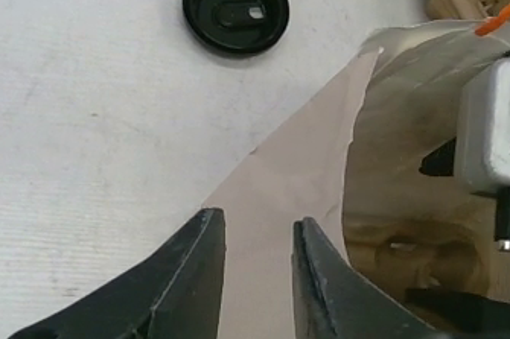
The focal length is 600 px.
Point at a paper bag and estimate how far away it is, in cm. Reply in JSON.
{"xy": [434, 237], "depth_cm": 45.9}
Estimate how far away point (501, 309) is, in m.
0.237
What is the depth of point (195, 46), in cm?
49.7
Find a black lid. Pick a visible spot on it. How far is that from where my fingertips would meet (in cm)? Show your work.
Where the fingertips would meet: at (256, 226), depth ≈ 14.9 cm
Black lid: at (235, 5), depth ≈ 51.4 cm
Ahead = object depth − fingertip depth = 51.4 − 14.9 = 36.5 cm
Right of the fingertips ≈ -3.1 cm
Down from the fingertips ≈ -14.8 cm
Straight-line distance = √(ahead² + right² + down²) = √(36.5² + (-3.1)² + (-14.8)²) = 39.5 cm
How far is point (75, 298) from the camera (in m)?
0.407
